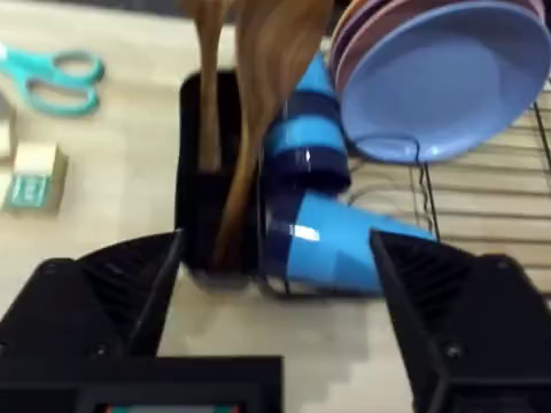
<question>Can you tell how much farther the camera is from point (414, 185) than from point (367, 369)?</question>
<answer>3in</answer>
